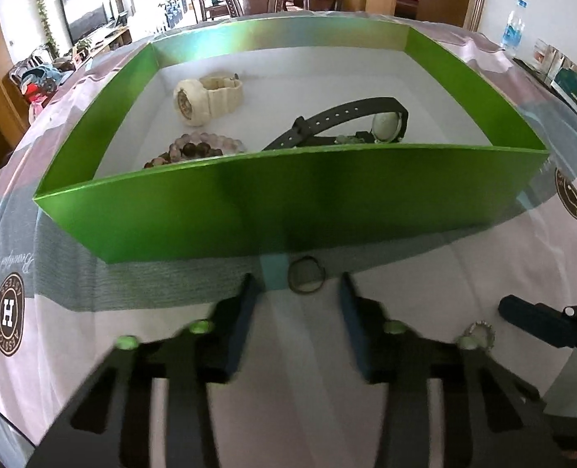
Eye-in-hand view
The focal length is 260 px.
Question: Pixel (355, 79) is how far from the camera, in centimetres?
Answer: 23.0 centimetres

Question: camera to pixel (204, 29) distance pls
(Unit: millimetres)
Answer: 174 millimetres

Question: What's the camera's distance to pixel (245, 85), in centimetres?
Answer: 22.6 centimetres

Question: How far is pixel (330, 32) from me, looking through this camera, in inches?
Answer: 7.4 inches

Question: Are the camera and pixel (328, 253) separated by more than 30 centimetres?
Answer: no

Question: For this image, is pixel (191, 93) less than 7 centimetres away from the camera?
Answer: no

